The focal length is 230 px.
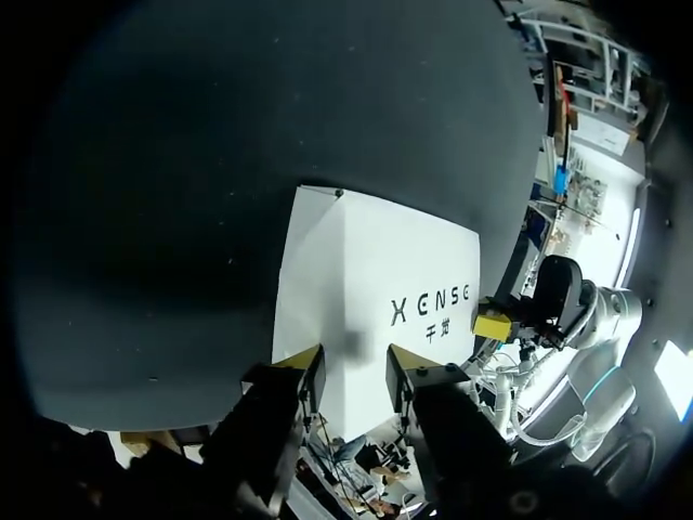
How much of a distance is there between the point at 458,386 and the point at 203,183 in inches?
5.70

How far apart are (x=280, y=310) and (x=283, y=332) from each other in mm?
15

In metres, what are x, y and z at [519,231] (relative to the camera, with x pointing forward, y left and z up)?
(0.558, -0.493, 0.110)

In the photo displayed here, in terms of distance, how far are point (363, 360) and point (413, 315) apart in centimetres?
4.6

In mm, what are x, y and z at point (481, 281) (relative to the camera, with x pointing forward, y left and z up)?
(444, -271, -29)

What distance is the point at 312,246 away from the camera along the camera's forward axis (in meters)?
0.118

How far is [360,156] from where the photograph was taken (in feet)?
0.468

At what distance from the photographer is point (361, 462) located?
2.156 meters

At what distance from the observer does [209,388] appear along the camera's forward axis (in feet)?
0.452

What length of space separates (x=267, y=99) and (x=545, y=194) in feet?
13.861

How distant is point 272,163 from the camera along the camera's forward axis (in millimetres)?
110

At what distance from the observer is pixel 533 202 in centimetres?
293.3

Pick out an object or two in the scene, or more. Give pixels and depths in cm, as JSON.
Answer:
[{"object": "box", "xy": [368, 303], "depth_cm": 11.8}]

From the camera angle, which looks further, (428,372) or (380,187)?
(380,187)

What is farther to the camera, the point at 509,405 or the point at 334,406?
the point at 509,405

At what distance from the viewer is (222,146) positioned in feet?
0.291

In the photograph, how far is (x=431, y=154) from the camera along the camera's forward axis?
0.603ft

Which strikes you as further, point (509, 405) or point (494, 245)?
point (509, 405)
